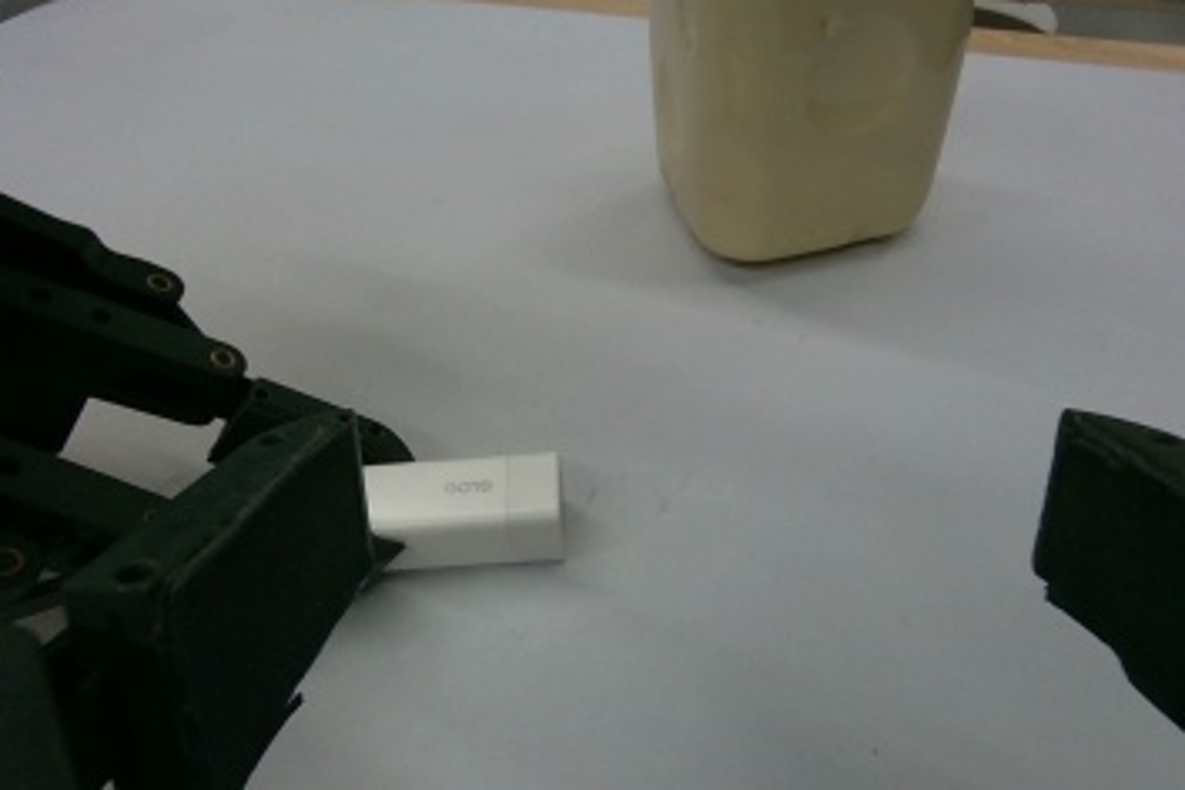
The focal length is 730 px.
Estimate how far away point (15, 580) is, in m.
0.114
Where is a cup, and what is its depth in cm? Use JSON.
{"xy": [805, 122], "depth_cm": 20.6}
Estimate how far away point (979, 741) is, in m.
0.136
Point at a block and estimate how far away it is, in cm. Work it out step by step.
Position in the image: (473, 507)
Endpoints: (461, 459), (468, 562)
Size in the image = √((468 − 461)² + (562 − 459)²) = 103 px
Physical size ≈ 2.3 cm
Distance from the camera = focal length × physical size ÷ size in the image = 730 × 2.3 ÷ 103 = 16.3 cm
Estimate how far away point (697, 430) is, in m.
0.198
